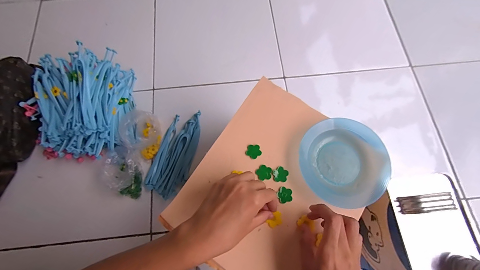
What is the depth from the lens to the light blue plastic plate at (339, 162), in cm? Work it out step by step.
Opposite edges: (299, 162), (390, 162)
Physical size across the view: about 13.8 cm
Size in the image = 390 - 299 = 91 px
Focal length: about 220 px
Distance = focal length * physical size / size in the image = 220 * 13.8 / 91 = 33.4 cm
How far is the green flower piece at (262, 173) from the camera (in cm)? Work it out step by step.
Opposite edges: (255, 171), (271, 171)
Physical size across the view: about 2.5 cm
Size in the image = 271 - 255 = 16 px
Distance = focal length * physical size / size in the image = 220 * 2.5 / 16 = 34.4 cm
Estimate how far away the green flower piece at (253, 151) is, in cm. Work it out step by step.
Opposite edges: (245, 152), (261, 152)
Physical size across the view: about 2.6 cm
Size in the image = 261 - 245 = 16 px
Distance = focal length * physical size / size in the image = 220 * 2.6 / 16 = 35.8 cm
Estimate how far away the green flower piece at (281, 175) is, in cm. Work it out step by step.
Opposite edges: (272, 173), (288, 173)
Physical size across the view: about 2.5 cm
Size in the image = 288 - 272 = 16 px
Distance = focal length * physical size / size in the image = 220 * 2.5 / 16 = 34.4 cm
